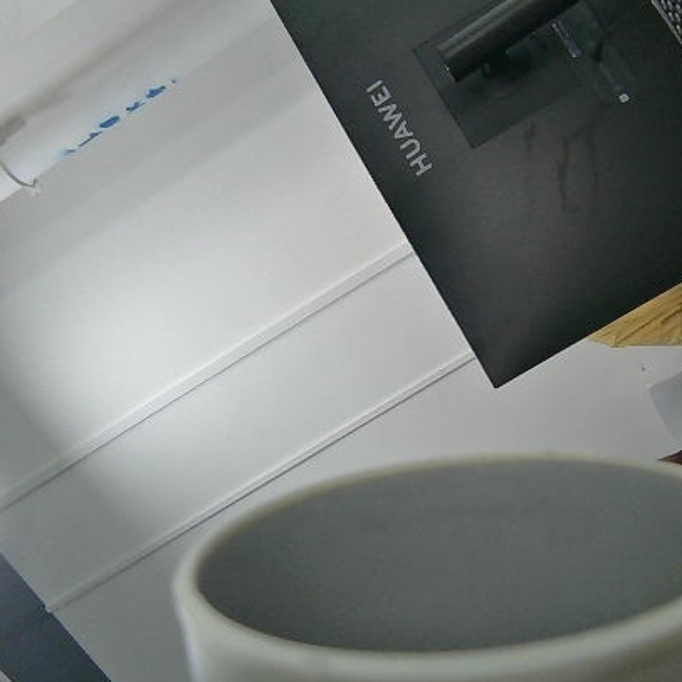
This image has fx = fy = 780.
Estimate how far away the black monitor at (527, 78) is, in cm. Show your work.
Actual size ≈ 31.1 cm
Opposite edges: (369, 169), (652, 7)
Size in pixels = √((652 − 369)² + (169 − 7)²) = 326 px
Depth = focal length × actual size ÷ size in pixels = 780 × 31.1 ÷ 326 = 74.4 cm
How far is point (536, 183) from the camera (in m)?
0.738
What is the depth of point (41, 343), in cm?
263.7
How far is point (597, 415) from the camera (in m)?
2.734
